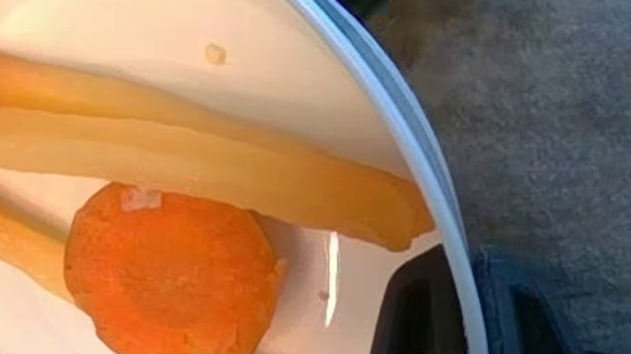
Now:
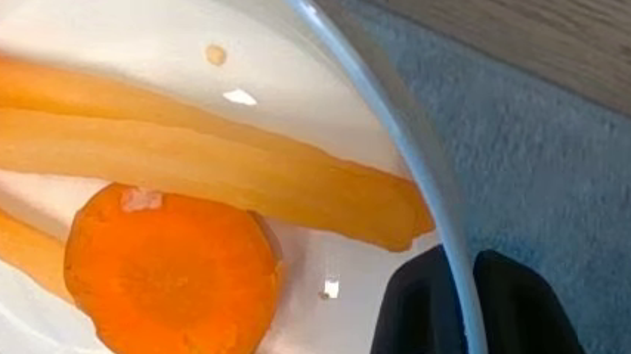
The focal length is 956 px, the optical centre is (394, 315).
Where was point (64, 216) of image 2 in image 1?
moved
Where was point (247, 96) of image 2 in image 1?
moved
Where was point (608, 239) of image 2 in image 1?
out of view
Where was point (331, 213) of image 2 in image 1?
moved
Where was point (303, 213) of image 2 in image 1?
moved
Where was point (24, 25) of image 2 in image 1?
moved
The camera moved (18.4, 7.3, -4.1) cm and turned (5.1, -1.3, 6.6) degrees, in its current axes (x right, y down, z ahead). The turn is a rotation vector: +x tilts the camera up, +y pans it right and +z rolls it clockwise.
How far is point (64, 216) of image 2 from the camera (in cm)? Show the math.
In image 1: it moved, so can't triangulate
Estimated depth ≈ 13.9 cm
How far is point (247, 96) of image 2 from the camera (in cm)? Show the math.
In image 1: it moved, so can't triangulate
Estimated depth ≈ 12.8 cm
